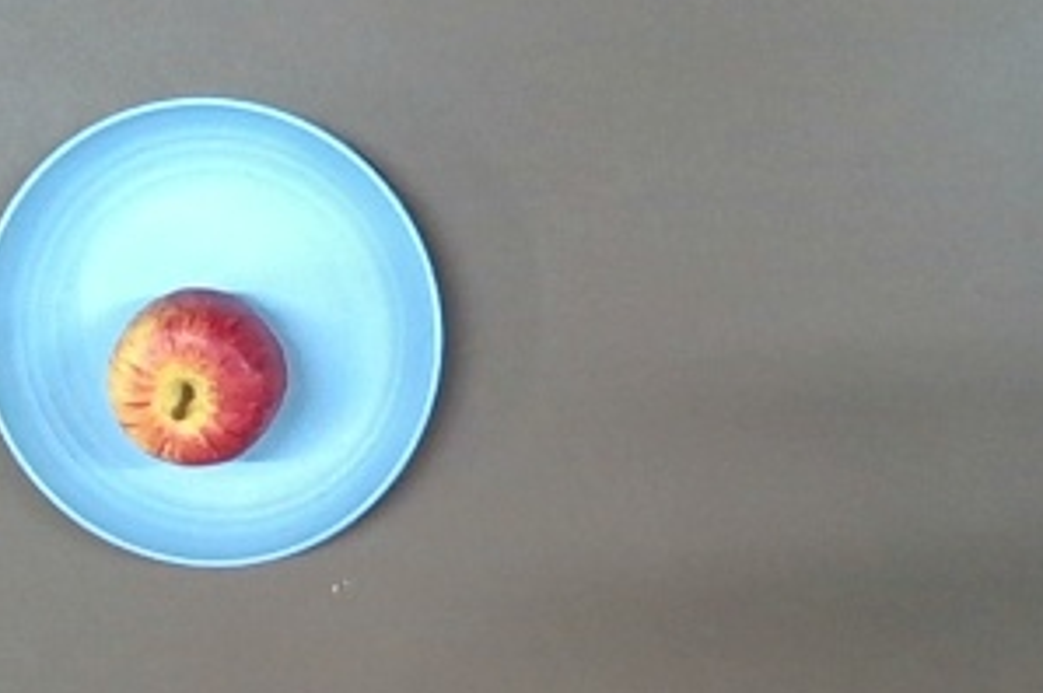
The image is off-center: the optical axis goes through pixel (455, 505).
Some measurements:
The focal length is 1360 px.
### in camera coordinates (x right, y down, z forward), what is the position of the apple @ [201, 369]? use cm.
(-10.1, -5.4, 54.2)

